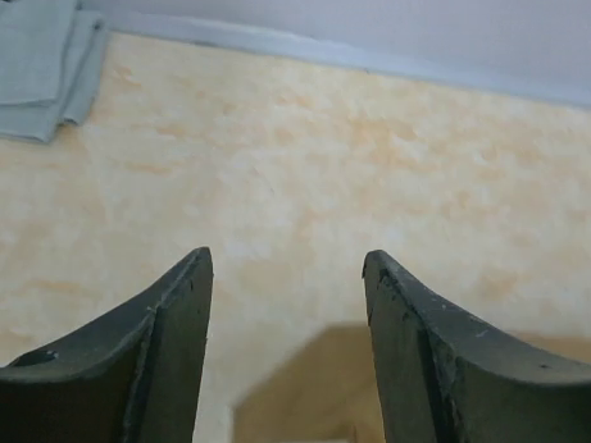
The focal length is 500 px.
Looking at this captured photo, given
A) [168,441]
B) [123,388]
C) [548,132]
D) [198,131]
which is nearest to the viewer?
[123,388]

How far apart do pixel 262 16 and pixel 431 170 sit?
0.277 metres

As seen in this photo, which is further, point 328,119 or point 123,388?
point 328,119

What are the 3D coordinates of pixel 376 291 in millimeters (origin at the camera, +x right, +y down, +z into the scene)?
(22, 19, 136)

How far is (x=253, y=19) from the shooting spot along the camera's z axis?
606 millimetres

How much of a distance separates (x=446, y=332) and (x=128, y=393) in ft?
0.175

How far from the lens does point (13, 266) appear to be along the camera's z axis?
0.462 metres

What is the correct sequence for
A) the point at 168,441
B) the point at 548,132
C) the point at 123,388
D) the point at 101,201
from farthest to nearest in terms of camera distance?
the point at 548,132, the point at 101,201, the point at 168,441, the point at 123,388

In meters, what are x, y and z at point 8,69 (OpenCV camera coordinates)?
(-0.307, -0.162, 0.522)

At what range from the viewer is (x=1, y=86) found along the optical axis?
513 millimetres

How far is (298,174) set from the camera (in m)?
0.531

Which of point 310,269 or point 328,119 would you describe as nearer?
point 310,269

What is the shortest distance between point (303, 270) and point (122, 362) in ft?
1.349

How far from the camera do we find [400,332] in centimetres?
10.7

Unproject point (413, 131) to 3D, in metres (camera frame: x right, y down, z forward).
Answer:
(0.135, -0.104, 0.569)

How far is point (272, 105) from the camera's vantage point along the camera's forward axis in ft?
1.871

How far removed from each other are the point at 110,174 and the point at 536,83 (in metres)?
0.515

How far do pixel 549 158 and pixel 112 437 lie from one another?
23.49 inches

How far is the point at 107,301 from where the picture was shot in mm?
454

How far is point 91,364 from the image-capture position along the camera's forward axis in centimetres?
6.9

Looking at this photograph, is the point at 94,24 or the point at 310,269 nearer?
the point at 310,269

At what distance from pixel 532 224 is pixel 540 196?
0.125ft

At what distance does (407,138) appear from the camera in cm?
56.3
